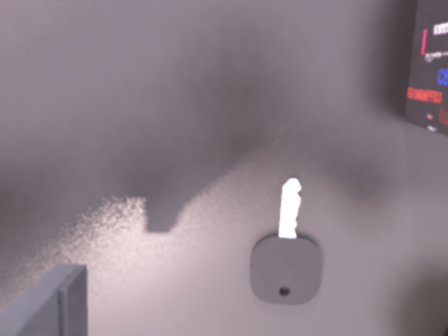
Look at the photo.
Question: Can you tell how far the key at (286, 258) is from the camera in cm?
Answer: 17 cm

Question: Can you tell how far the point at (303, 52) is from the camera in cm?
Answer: 15 cm

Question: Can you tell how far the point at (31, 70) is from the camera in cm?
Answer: 16 cm

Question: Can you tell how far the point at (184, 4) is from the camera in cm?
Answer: 15 cm

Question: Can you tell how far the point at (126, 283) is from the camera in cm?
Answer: 17 cm

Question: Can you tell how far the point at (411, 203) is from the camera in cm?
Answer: 16 cm

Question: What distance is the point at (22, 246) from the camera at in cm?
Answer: 17 cm

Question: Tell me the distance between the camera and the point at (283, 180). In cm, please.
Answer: 16 cm

